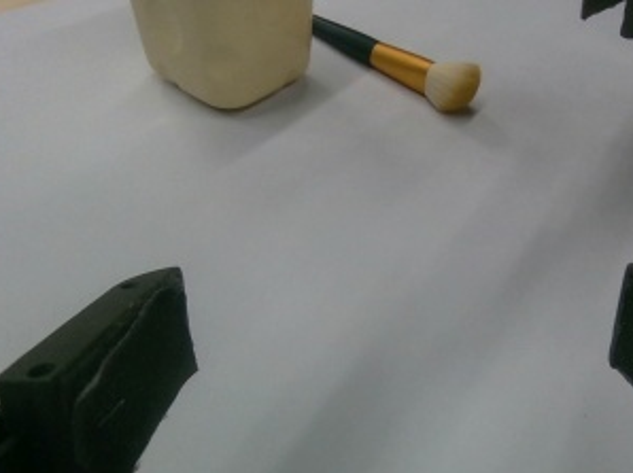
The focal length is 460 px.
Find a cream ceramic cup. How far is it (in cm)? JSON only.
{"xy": [228, 47], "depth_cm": 23.7}
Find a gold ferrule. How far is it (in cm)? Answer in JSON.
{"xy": [396, 62], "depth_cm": 30.5}
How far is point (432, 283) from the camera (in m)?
0.210
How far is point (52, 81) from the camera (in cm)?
27.5
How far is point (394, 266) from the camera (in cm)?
21.4
